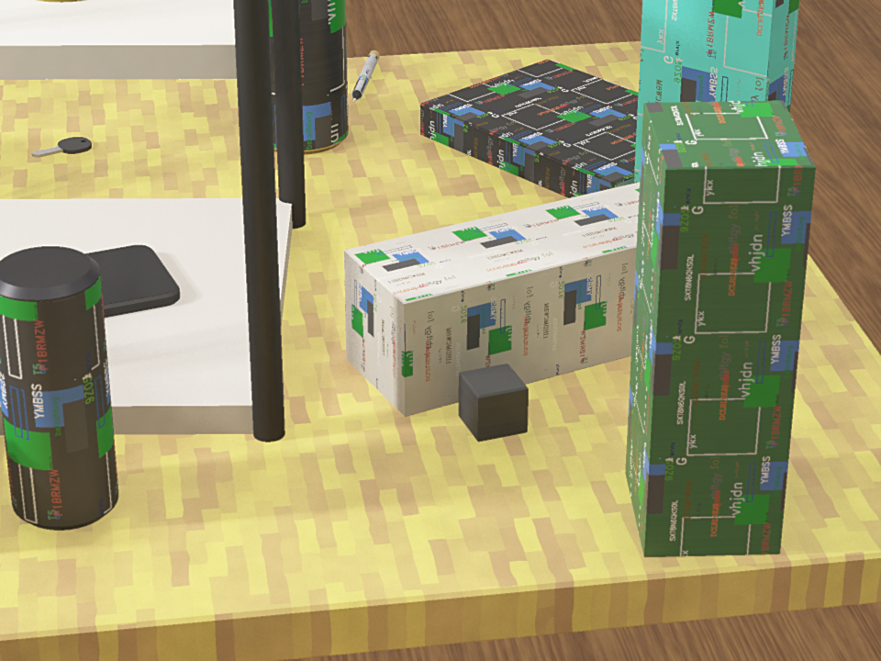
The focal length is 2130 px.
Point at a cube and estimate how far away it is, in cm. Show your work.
Location: (493, 402)
Edges: (487, 368), (500, 437)
Span in the image = sqrt((500 - 487)^2 + (437 - 368)^2) = 70 px
True span: about 3.8 cm
Distance = focal length * true span / span in the image = 2130 * 3.8 / 70 = 115.6 cm
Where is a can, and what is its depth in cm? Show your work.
Location: (56, 388)
Edges: (42, 246), (66, 529)
Span in the image = sqrt((66 - 42)^2 + (529 - 246)^2) = 284 px
True span: about 14.0 cm
Distance = focal length * true span / span in the image = 2130 * 14.0 / 284 = 105.0 cm
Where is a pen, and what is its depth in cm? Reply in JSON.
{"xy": [365, 75], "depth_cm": 156.7}
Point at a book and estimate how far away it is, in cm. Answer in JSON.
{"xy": [542, 127], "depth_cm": 144.1}
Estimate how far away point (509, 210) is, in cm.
137.9
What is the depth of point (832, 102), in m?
3.43
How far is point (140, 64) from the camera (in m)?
1.03
